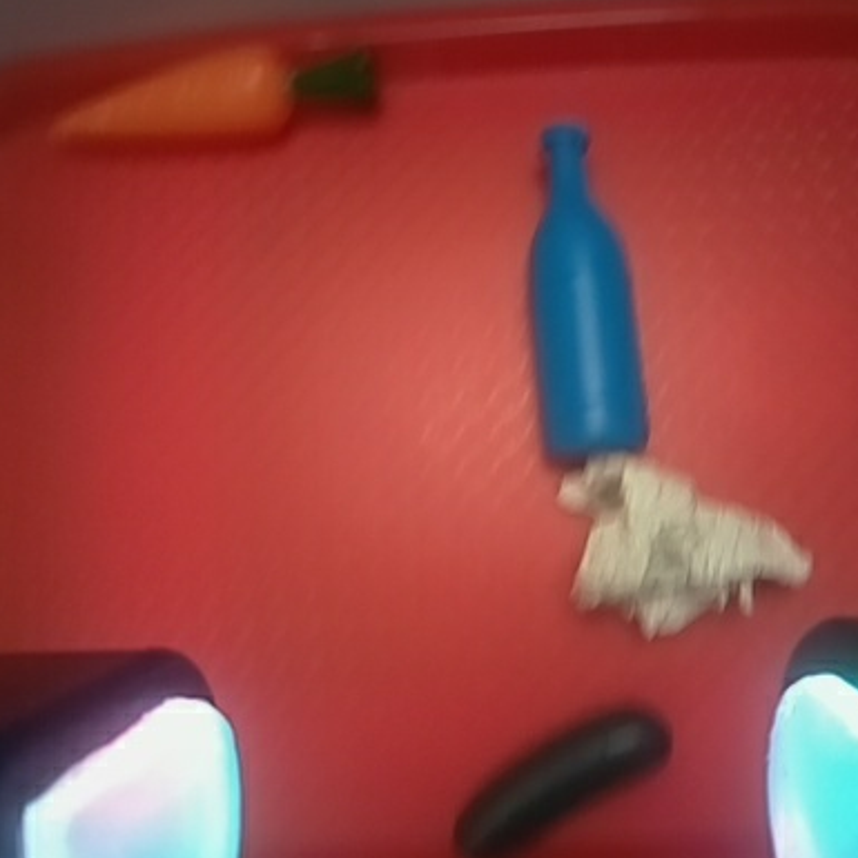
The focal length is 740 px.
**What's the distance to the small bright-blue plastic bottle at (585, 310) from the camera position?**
~0.24 metres

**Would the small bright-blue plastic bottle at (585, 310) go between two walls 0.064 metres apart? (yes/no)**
Yes

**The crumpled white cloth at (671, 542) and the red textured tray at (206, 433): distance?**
~0.17 metres

